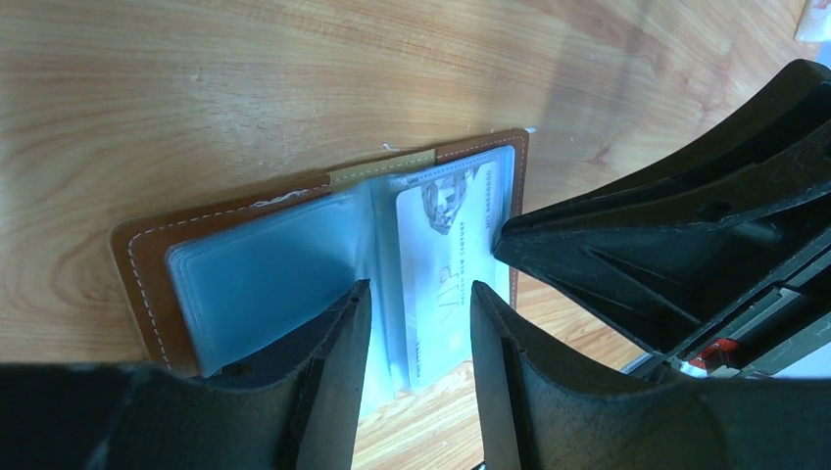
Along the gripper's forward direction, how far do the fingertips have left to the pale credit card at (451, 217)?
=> 3.0cm
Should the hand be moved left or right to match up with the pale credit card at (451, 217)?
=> Right
